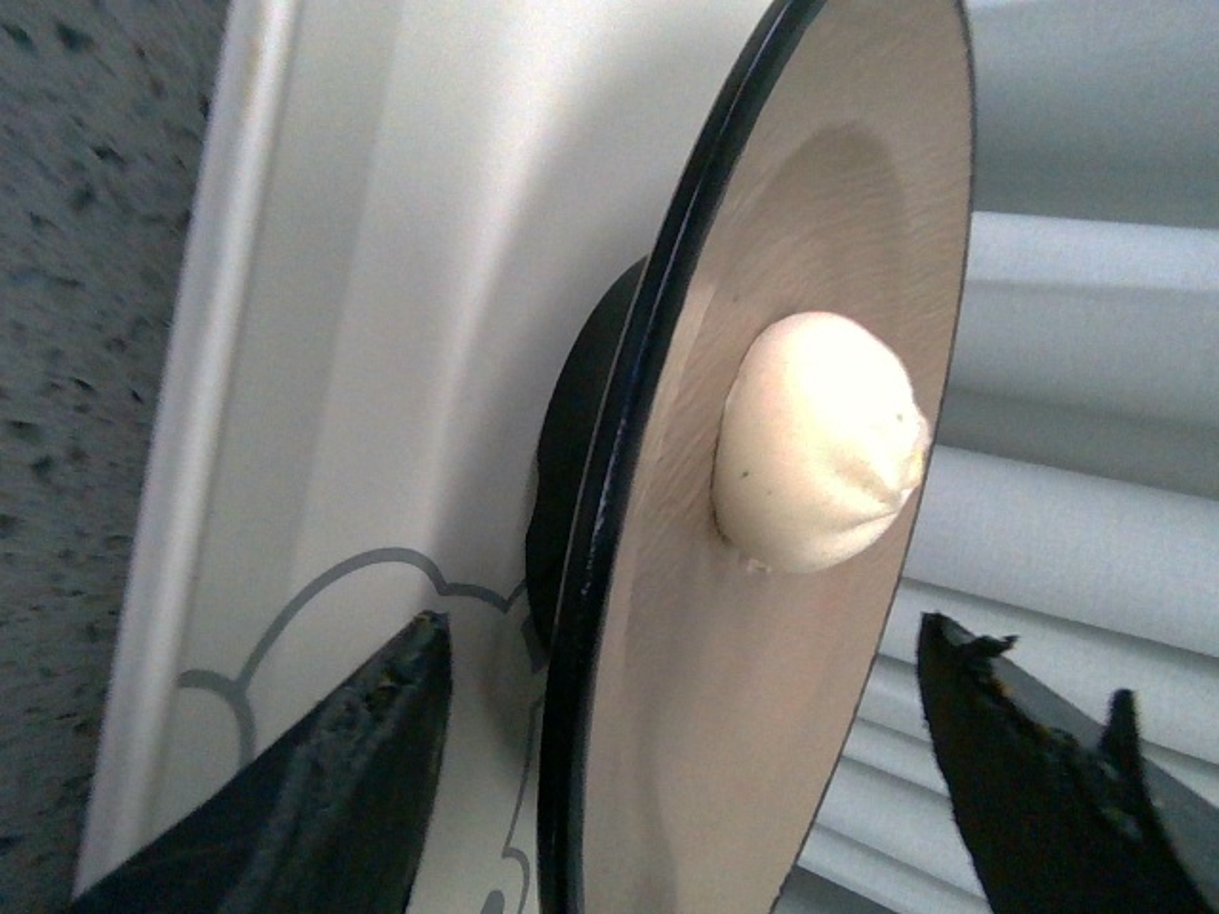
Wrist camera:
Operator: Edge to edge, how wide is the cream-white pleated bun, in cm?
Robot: It measures about 4.3 cm.
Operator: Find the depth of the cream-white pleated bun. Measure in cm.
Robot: That's 14.8 cm.
